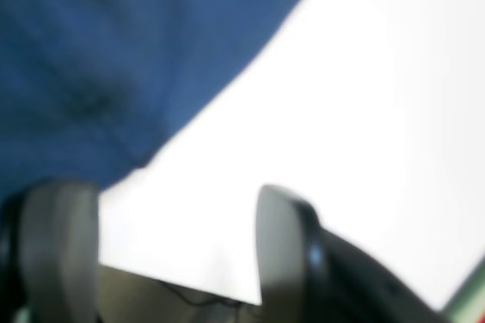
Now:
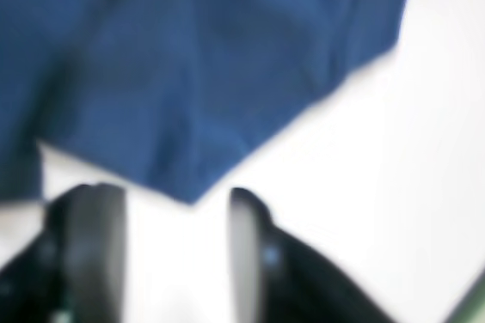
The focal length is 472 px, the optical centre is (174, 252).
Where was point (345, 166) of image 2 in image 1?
out of view
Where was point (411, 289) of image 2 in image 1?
out of view
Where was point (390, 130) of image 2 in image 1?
out of view
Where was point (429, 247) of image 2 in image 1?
out of view
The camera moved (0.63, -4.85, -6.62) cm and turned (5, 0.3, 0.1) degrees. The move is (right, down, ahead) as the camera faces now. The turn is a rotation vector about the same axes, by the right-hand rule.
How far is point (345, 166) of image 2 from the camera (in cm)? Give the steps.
Match in image 1: out of view, so can't triangulate
Depth by eye ≈ 20.5 cm
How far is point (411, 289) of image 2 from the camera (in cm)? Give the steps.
Match in image 1: out of view, so can't triangulate
Depth by eye ≈ 27.3 cm
